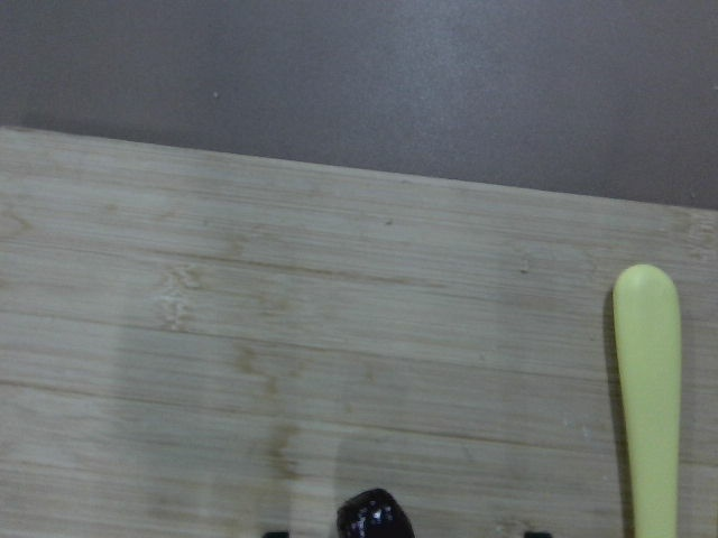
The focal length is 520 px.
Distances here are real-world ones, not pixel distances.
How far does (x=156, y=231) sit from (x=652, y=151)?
186 millimetres

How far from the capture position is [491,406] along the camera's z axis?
169 mm

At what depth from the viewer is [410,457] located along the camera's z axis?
0.541ft

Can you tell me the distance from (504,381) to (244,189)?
109 millimetres

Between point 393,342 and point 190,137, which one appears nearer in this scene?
point 393,342

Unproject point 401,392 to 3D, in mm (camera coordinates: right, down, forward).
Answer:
(13, 41, 169)

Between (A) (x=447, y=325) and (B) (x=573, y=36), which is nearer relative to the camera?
(A) (x=447, y=325)

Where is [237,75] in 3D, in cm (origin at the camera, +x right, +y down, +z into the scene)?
(-4.7, -7.4, 19.9)

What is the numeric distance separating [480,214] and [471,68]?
2.52 inches

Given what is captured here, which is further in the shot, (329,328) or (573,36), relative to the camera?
(573,36)

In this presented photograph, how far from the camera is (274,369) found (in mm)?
168

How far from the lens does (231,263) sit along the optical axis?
0.572 ft

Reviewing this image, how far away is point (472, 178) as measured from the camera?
19.5cm

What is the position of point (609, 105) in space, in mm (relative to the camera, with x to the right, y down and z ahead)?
(98, -63, 203)

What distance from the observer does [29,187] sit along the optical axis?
177mm

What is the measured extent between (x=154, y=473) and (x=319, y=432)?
0.052 meters

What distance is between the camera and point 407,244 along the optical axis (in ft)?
0.584

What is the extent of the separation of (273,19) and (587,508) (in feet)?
0.683

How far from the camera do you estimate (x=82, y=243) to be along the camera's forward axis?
17.4 centimetres

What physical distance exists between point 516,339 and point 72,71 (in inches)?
7.53

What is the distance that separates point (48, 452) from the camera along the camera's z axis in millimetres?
161
